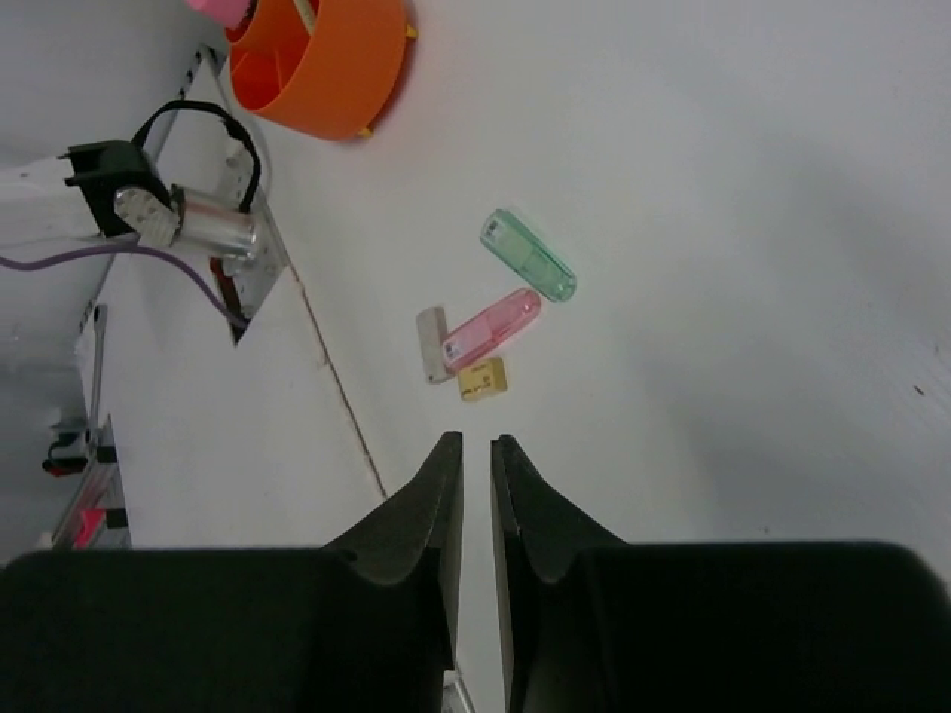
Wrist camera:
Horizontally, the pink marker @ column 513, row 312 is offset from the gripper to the right.
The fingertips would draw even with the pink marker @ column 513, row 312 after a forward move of 19.3 cm.
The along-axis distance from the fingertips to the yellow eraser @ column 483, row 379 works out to 16.7 cm.
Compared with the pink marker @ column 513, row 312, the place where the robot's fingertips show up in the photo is lower.
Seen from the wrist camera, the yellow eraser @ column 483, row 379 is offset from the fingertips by 0.3 cm right.
